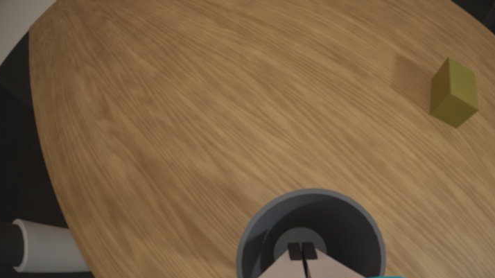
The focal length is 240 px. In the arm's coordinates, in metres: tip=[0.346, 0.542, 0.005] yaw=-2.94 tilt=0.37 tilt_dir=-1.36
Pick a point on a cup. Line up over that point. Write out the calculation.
Cup: pixel (315, 224)
Spot straight below the gripper: (294, 250)
Offset right in the picture ≈ 0.018 m
Offset up in the picture ≈ 0.023 m
Picture right, in the arm's axes = (cos(yaw), sin(yaw)) = (cos(-2.94), sin(-2.94)) = (-0.980, -0.200)
Picture up, in the arm's axes = (-sin(yaw), cos(yaw)) = (0.200, -0.980)
Move = offset right × picture right + offset up × picture up = 0.018 × (-0.980, -0.200) + 0.023 × (0.200, -0.980) = (-0.013, -0.026) m
Target = tip + move = (0.346, 0.542) + (-0.013, -0.026) = (0.333, 0.516) m
Distance to move = √((-0.013)² + (-0.026)²) = 0.029 m
Lined up to begin with (within 0.02 m)? 0.029 ≥ 0.02, so no
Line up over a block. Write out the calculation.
Block: pixel (453, 93)
Spot straight below the gripper: (294, 250)
Offset right in the picture ≈ 0.193 m
Offset up in the picture ≈ 0.149 m
Picture right, in the arm's axes = (cos(yaw), sin(yaw)) = (cos(-2.94), sin(-2.94)) = (-0.980, -0.200)
Picture up, in the arm's axes = (-sin(yaw), cos(yaw)) = (0.200, -0.980)
Move = offset right × picture right + offset up × picture up = 0.193 × (-0.980, -0.200) + 0.149 × (0.200, -0.980) = (-0.159, -0.185) m
Target = tip + move = (0.346, 0.542) + (-0.159, -0.185) = (0.187, 0.357) m
Distance to move = √((-0.159)² + (-0.185)²) = 0.244 m
Lined up to begin with (within 0.02 m)? 0.244 ≥ 0.02, so no
